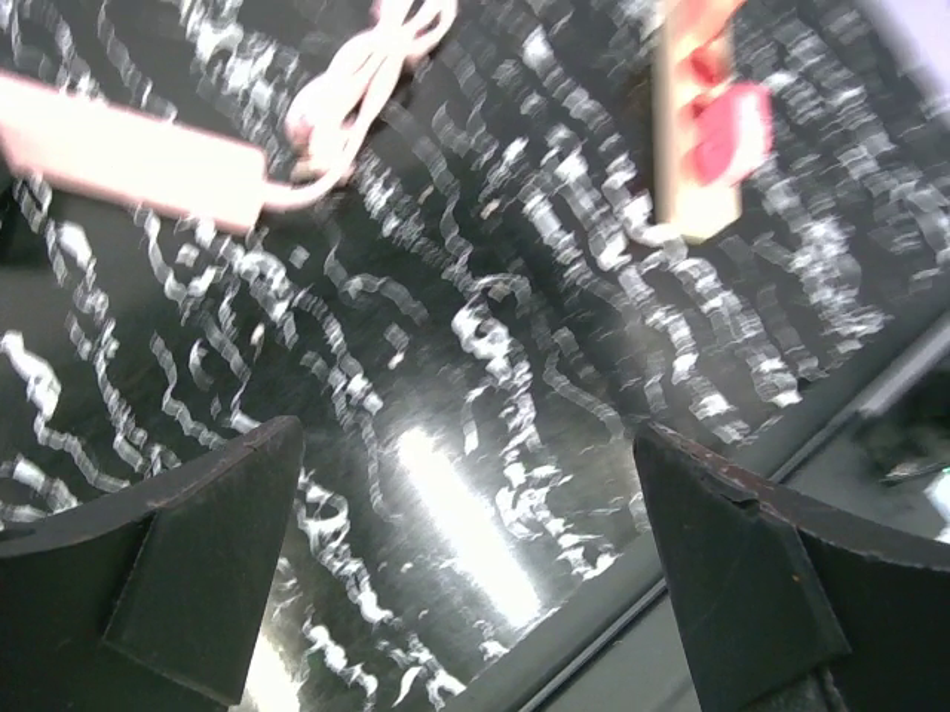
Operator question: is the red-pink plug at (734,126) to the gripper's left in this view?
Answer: No
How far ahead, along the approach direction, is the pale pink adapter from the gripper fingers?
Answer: The pale pink adapter: 227 millimetres.
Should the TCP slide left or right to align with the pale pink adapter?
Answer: Left!
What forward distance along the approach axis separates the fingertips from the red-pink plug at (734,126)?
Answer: 321 millimetres from the fingertips.
